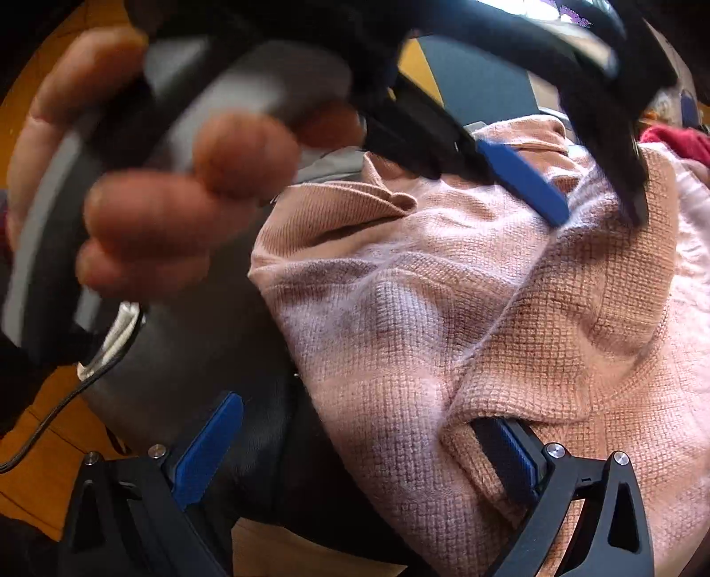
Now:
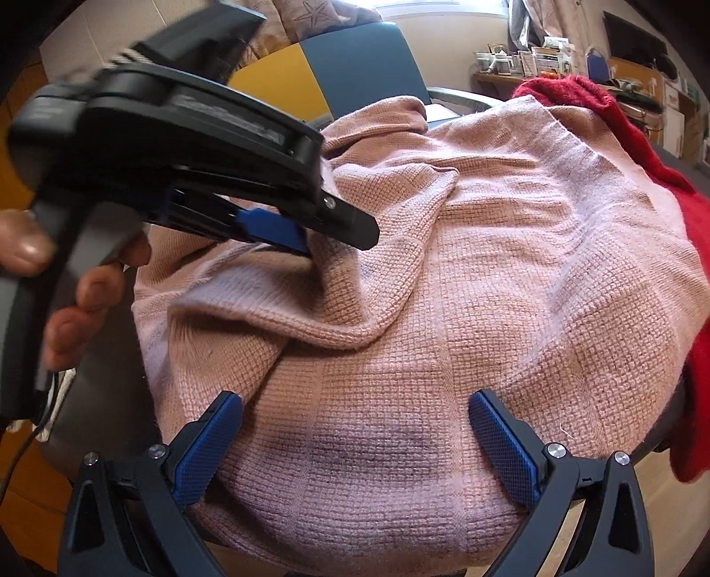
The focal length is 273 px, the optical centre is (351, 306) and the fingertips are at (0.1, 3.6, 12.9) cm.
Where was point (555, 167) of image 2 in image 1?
[692, 215]
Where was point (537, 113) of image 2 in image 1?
[672, 163]
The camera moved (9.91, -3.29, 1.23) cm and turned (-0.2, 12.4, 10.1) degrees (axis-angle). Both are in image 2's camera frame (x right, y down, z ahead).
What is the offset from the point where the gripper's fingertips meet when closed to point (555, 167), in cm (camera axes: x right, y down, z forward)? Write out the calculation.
Match in image 1: (692, 215)
Lens distortion: too large to triangulate
Depth ≈ 13.9 cm
Right of the camera ≈ 15.2 cm
Down from the camera ≈ -10.3 cm
Offset = (right, down, depth) - fingertips = (15.2, -10.3, 13.9) - (0.1, 3.6, 12.9) = (15.1, -13.9, 1.0) cm
Between the fingers? no
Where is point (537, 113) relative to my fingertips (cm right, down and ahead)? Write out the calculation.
Match in image 1: (672, 163)
Lens distortion: too large to triangulate
Depth ≈ 15.1 cm
Right of the camera ≈ 16.4 cm
Down from the camera ≈ -16.9 cm
Offset = (right, down, depth) - fingertips = (16.4, -16.9, 15.1) - (0.1, 3.6, 12.9) = (16.3, -20.5, 2.2) cm
Between the fingers? no
